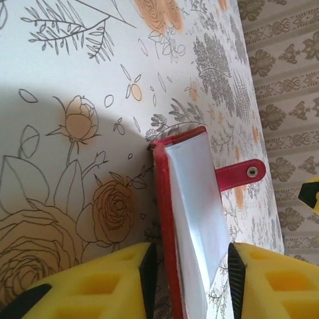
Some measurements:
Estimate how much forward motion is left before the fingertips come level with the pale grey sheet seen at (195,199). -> 6.0 centimetres in the pointing direction.
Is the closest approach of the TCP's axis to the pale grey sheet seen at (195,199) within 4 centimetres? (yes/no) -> Yes
